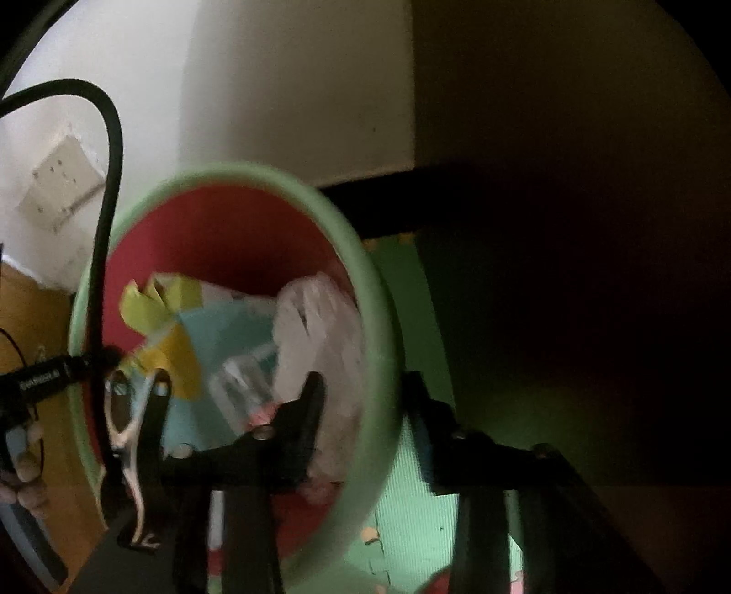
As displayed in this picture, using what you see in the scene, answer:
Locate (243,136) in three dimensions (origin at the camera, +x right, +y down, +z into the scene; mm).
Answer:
(-136, -187, 247)

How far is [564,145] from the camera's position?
0.09 meters

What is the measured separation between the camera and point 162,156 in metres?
0.23

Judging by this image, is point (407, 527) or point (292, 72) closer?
point (292, 72)

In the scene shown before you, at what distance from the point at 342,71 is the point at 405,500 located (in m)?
0.48

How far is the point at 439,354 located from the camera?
34.7cm

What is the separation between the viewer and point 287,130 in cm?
25.6

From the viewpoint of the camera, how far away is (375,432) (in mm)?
87

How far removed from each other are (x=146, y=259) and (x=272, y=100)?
0.19 metres

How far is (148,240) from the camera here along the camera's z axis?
16.8 cm

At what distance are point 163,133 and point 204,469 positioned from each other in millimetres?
326

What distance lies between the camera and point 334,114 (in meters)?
0.25

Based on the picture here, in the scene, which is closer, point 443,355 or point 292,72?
point 292,72

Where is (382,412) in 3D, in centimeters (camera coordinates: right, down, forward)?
(0.5, 3.6, 9.0)

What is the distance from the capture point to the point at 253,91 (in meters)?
0.20

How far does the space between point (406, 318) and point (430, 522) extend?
276 millimetres

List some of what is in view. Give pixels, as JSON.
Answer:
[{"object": "black cable", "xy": [109, 182]}, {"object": "wall socket", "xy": [64, 182]}]

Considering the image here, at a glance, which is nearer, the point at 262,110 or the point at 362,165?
the point at 262,110
